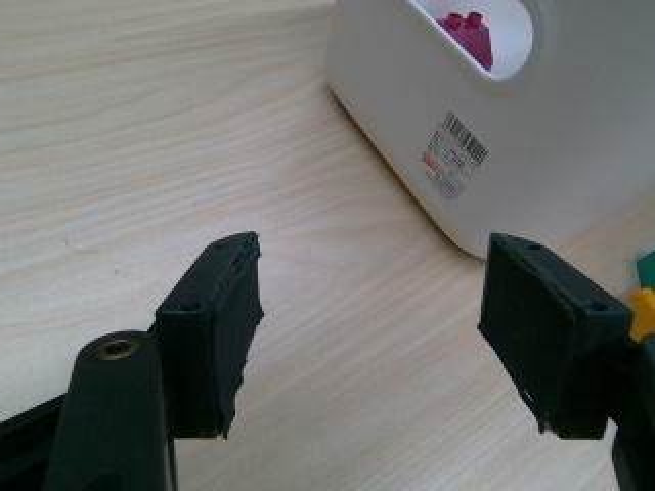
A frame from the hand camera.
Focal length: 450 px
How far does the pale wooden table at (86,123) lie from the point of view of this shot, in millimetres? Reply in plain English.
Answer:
The z-distance from the camera to the pale wooden table at (86,123) is 223 millimetres.
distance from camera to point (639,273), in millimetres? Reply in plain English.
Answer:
Point (639,273) appears at a camera distance of 243 millimetres.
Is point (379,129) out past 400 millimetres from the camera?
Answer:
no
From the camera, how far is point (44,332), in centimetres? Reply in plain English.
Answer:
From where the picture was taken, point (44,332) is about 17 centimetres away.
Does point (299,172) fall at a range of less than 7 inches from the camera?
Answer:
no
